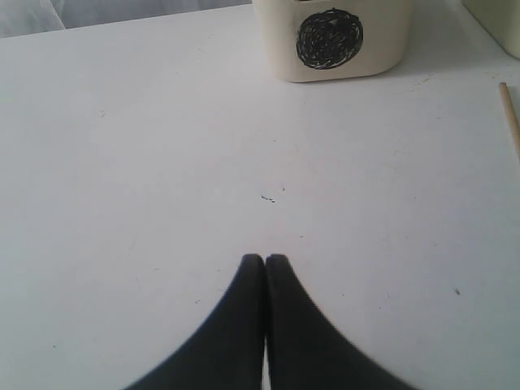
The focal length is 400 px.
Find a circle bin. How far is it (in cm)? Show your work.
Location: (329, 41)
Edge pixels: (263, 41), (406, 41)
Apparent size = 406 - 263 = 143 px
True size: about 14.3 cm
Depth = focal length * true size / apparent size = 400 * 14.3 / 143 = 40.0 cm
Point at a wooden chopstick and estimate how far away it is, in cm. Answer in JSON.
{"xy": [511, 118], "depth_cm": 34.7}
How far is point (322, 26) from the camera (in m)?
0.38
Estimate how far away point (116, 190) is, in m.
0.36
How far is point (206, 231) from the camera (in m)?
0.31
